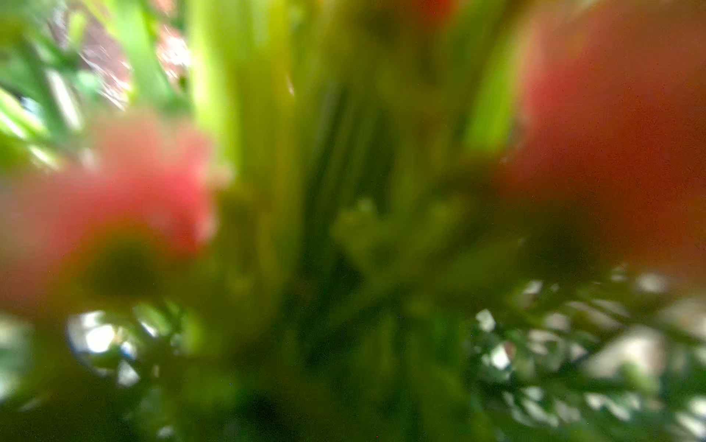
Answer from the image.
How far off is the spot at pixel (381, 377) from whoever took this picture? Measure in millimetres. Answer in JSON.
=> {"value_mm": 73}
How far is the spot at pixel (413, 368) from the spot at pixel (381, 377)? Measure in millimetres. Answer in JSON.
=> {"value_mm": 11}
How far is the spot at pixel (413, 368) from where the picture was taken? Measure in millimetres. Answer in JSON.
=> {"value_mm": 76}
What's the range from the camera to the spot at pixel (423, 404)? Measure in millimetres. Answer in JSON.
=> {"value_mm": 74}
